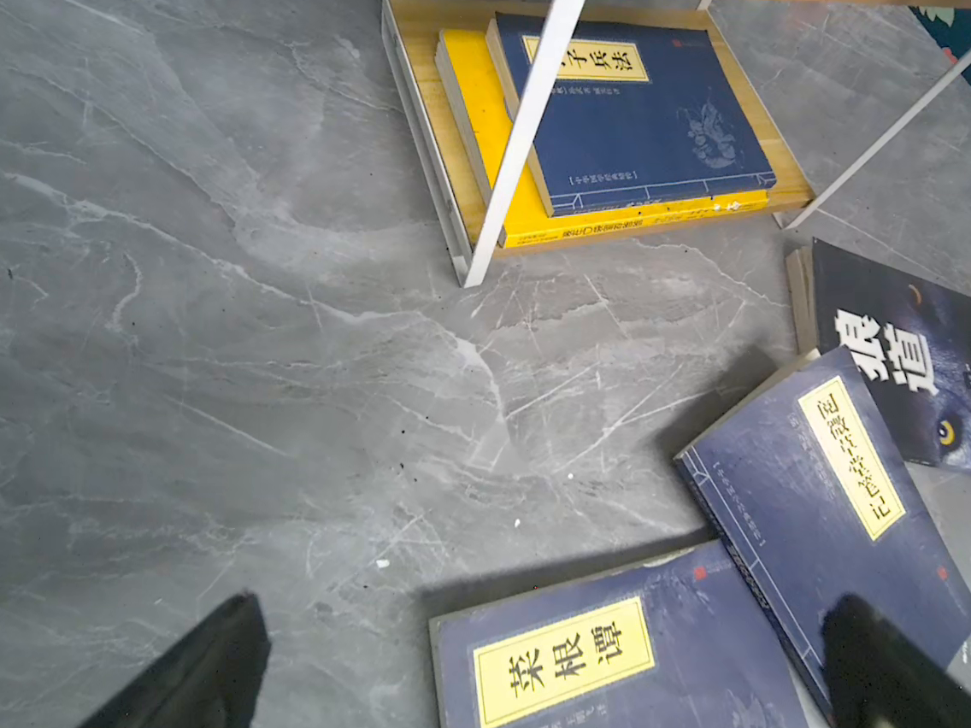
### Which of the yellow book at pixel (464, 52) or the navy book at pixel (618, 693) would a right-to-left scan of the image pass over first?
The navy book.

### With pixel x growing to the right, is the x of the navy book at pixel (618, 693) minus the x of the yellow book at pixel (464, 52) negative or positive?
Positive.

